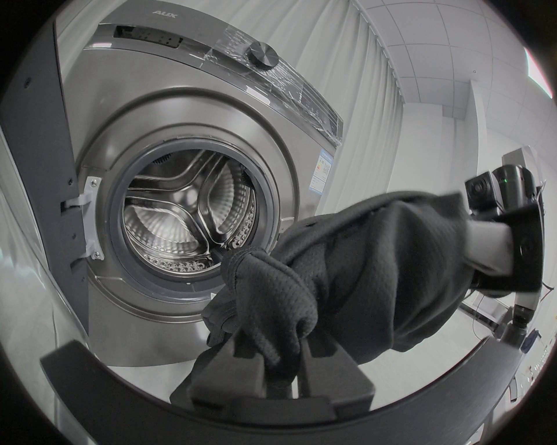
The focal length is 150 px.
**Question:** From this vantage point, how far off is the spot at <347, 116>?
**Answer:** ~38.0 inches.

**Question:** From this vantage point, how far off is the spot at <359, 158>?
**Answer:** ~49.0 inches.

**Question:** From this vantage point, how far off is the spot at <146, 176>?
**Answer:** ~14.7 inches.

